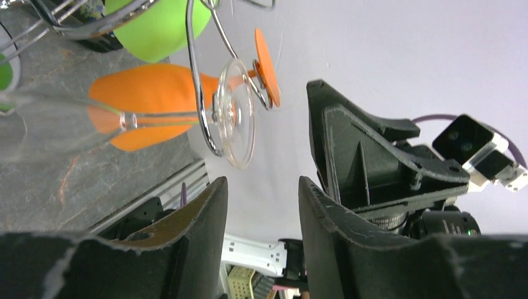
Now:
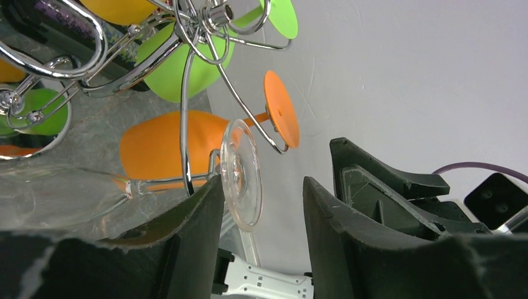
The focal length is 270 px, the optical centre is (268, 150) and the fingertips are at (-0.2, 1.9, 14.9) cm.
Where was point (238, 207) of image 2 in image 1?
[231, 146]
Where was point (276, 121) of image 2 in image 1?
[265, 75]
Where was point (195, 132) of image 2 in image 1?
[178, 86]
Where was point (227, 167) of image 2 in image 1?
[223, 107]
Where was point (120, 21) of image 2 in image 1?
out of view
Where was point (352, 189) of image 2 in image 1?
[334, 130]
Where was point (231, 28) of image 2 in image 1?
out of view
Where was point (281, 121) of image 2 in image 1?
[268, 76]
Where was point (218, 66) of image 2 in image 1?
[212, 12]
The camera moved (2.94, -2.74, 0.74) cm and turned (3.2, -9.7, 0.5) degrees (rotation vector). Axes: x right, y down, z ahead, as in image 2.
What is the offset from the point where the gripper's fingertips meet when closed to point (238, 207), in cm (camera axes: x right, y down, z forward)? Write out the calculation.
In image 1: (231, 146)
Lens distortion: small
Without the rotation = (231, 146) rotated by (-3.2, 9.7, -0.5) degrees = (277, 161)
Parallax in y = 161 − 207 = -46 px
Pixels from centre = 161 − 150 = 11 px
Depth = (focal length × move down − pixels from centre × move ahead) / parallax = (270 × (-2.74) − 11 × 0.74) / (-46) = (-739.8 − 8.14) / (-46) = -747.94 / (-46) = 16.3 cm
Right of the camera = (x − centre x) × depth / focal length = (238 − 268) × 16.3 / 270 = -1.8 cm
Down from the camera = (y − centre y) × depth / focal length = (207 − 150) × 16.3 / 270 = 3.4 cm
Offset = (right, down, depth) − fingertips = (-1.8, 3.4, 16.3) − (-0.2, 1.9, 14.9) = (-1.6, 1.5, 1.4) cm
Between the fingers? no
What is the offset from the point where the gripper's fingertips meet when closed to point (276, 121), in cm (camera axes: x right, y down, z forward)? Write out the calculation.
In image 1: (265, 75)
Lens distortion: small
Without the rotation = (265, 75) rotated by (-3.2, 9.7, -0.5) degrees = (310, 90)
Parallax in x = 310 − 276 = 34 px
Pixels from centre = 310 − 268 = 42 px
Depth = (focal length × move right − pixels from centre × move ahead) / parallax = (270 × 2.94 − 42 × 0.74) / 34 = (793.8 − 31.08) / 34 = 762.72 / 34 = 22.4 cm
Right of the camera = (x − centre x) × depth / focal length = (276 − 268) × 22.4 / 270 = 0.7 cm
Down from the camera = (y − centre y) × depth / focal length = (121 − 150) × 22.4 / 270 = -2.4 cm
Offset = (right, down, depth) − fingertips = (0.7, -2.4, 22.4) − (-0.2, 1.9, 14.9) = (0.9, -4.3, 7.5) cm
Between the fingers? no
